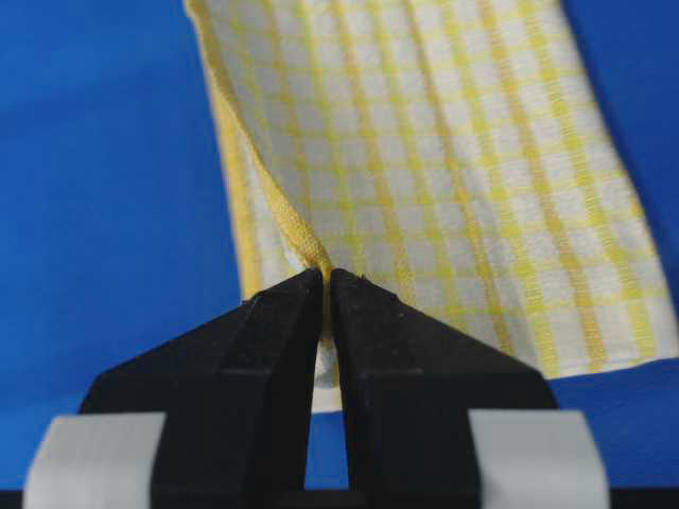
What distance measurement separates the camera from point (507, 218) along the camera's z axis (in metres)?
0.222

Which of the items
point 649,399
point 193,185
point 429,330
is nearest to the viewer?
point 429,330

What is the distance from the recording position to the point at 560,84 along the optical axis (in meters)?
0.230

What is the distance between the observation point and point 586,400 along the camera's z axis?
0.666 feet

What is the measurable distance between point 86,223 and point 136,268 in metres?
0.033

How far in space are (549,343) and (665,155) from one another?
0.234 ft

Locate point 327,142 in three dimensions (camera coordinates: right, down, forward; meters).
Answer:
(-0.003, -0.042, 0.239)

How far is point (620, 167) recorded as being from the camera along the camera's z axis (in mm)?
218

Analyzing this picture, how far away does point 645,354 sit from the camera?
0.655 ft

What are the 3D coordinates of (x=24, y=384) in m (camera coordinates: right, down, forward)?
(-0.120, 0.046, 0.266)

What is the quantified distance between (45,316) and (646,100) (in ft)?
0.767

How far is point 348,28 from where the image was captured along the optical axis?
25.0cm

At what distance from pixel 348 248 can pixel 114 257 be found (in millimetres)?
103

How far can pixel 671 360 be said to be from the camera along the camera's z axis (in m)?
0.201

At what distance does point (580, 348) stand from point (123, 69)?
218 millimetres

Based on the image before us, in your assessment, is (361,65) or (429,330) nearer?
(429,330)

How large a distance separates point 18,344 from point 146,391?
0.217 meters

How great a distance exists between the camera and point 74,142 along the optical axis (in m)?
0.295

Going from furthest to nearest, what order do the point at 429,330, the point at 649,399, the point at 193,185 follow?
the point at 193,185
the point at 649,399
the point at 429,330

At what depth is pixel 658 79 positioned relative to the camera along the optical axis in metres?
0.226

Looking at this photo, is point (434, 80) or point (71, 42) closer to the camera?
point (434, 80)

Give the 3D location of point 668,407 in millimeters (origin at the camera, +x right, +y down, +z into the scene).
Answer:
(95, 41, 196)
